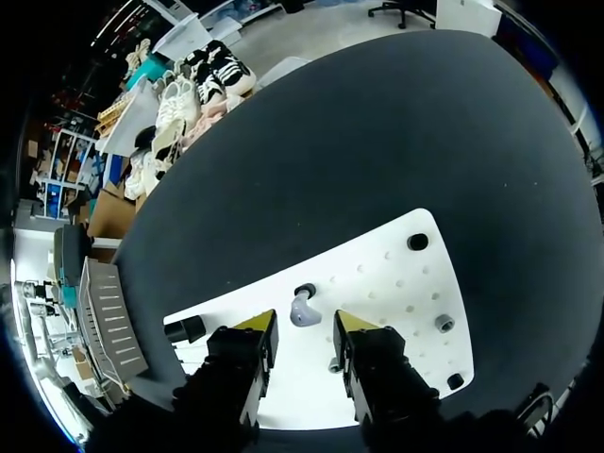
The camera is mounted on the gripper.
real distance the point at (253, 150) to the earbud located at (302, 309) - 14.3cm
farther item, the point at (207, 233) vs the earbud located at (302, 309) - The point at (207, 233)
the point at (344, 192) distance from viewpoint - 14.0cm
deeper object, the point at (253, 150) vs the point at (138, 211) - The point at (138, 211)
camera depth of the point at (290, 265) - 14.9cm
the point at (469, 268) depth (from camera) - 10.8cm
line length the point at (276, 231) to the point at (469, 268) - 15.2cm
